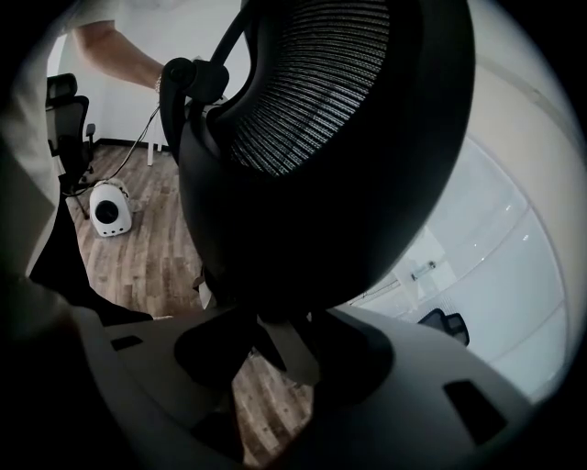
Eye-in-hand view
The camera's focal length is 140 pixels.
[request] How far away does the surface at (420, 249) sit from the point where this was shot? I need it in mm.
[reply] About 1092 mm from the camera.
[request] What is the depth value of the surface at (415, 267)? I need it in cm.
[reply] The surface at (415, 267) sits about 110.3 cm away.
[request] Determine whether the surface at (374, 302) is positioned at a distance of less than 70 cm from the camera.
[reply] no
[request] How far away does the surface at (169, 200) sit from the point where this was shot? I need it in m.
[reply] I'd estimate 1.156 m.
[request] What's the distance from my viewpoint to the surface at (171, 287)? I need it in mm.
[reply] The camera is 762 mm from the surface at (171, 287).
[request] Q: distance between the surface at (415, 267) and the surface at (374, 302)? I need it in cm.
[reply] Roughly 54.1 cm in a straight line.
